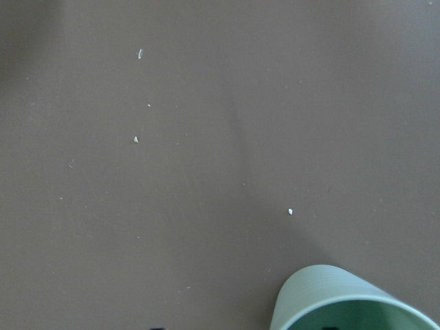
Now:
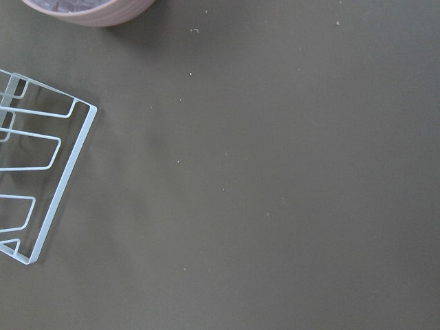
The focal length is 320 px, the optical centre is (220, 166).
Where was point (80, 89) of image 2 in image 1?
out of view
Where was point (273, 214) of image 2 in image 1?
out of view
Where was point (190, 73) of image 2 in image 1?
out of view
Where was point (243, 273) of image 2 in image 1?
out of view
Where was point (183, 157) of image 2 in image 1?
out of view
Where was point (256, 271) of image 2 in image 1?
out of view
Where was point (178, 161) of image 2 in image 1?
out of view
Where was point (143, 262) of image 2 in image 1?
out of view
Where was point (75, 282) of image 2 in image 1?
out of view
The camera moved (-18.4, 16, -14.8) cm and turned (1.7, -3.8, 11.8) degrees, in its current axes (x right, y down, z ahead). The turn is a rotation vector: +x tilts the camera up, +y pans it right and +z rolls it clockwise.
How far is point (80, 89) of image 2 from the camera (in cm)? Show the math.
Match in image 1: out of view, so can't triangulate
Estimated depth ~ 41.6 cm
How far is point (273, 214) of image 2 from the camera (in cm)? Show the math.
Match in image 1: out of view, so can't triangulate
Estimated depth ~ 36.8 cm
